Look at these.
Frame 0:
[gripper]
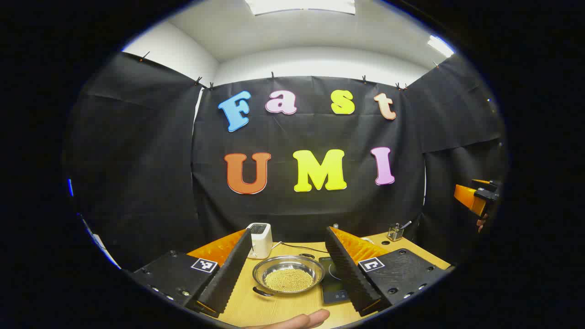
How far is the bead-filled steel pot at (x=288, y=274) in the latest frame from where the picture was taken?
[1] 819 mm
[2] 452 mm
2
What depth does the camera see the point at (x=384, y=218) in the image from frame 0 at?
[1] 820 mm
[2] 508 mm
1
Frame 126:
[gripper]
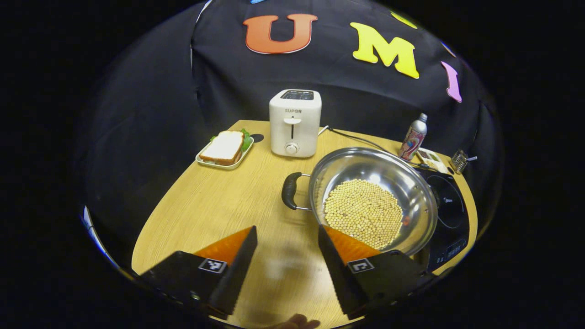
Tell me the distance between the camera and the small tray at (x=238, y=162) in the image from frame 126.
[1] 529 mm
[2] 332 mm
2
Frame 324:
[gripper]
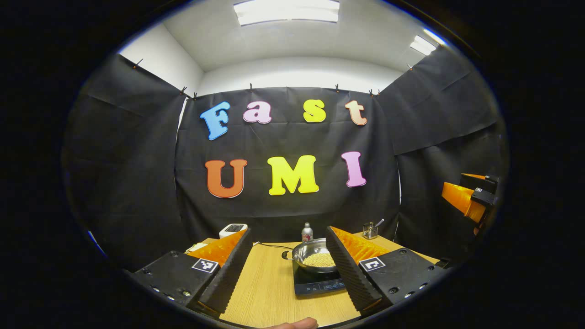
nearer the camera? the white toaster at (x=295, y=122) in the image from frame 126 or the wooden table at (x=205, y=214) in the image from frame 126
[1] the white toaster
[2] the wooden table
2
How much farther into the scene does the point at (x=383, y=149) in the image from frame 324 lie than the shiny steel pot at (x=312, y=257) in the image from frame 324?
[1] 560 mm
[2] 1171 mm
1
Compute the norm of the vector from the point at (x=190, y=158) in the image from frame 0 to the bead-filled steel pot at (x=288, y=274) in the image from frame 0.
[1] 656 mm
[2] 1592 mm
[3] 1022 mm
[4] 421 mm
3
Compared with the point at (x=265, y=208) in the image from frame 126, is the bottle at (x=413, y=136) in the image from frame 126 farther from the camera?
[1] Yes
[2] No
1
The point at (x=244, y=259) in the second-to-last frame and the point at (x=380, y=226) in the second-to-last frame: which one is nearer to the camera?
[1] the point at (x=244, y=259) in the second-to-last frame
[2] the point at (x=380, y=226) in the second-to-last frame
1
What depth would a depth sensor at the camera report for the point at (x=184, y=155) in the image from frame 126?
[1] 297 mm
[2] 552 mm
2
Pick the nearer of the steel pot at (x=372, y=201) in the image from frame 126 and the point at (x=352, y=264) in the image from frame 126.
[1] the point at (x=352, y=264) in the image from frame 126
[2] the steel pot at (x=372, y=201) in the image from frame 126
1
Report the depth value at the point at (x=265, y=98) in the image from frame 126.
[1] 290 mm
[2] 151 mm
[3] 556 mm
3
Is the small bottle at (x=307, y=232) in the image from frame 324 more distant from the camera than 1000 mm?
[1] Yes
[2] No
2
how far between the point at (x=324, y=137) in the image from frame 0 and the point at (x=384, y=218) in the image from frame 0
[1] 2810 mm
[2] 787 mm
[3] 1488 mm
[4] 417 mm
2
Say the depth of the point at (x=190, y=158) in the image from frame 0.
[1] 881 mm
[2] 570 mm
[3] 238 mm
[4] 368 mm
1
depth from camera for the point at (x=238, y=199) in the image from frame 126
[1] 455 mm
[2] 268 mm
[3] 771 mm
2
